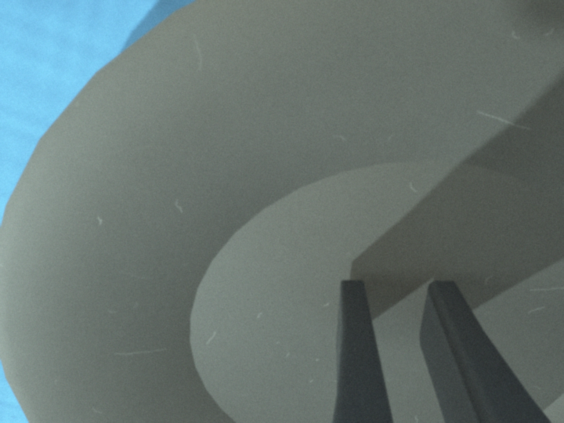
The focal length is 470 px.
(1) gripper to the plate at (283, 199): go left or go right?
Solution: left
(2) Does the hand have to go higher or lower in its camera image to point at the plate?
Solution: up
